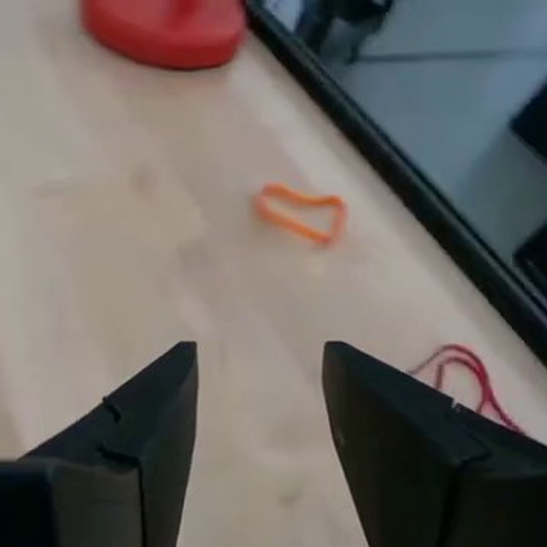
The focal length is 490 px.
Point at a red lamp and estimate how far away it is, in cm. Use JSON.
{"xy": [169, 32], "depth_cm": 39.2}
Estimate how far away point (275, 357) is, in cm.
26.3
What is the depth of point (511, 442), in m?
0.062
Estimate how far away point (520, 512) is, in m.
0.048
